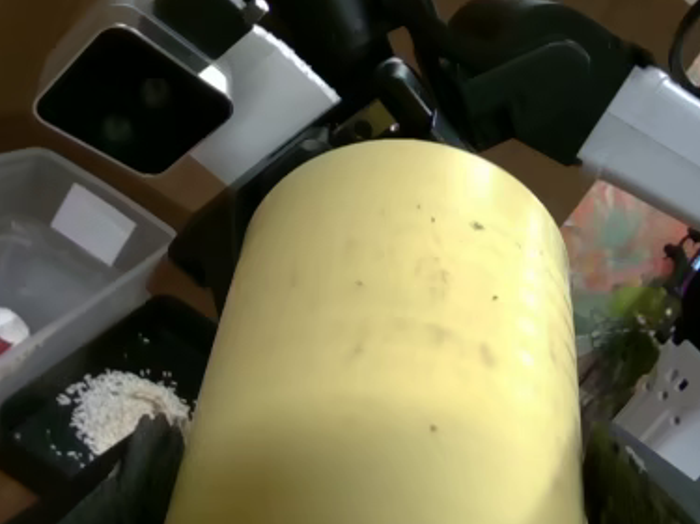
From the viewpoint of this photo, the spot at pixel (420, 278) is 8.7cm away.
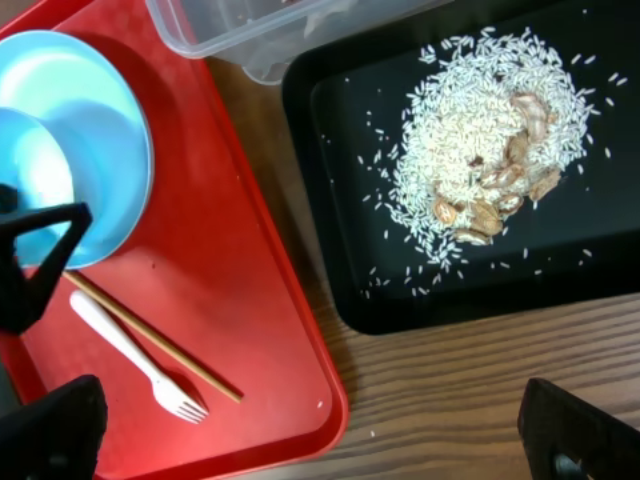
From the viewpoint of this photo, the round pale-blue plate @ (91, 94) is 33.3cm away.
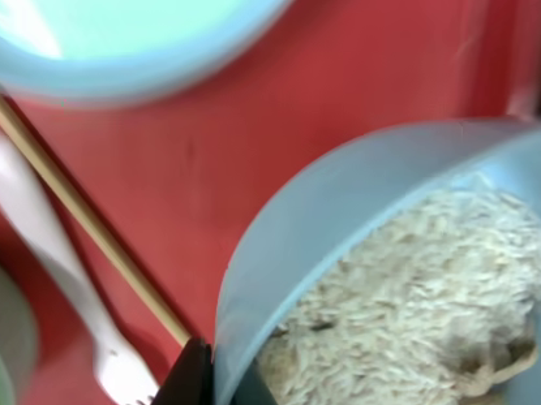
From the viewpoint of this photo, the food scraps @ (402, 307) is 12.4cm away.
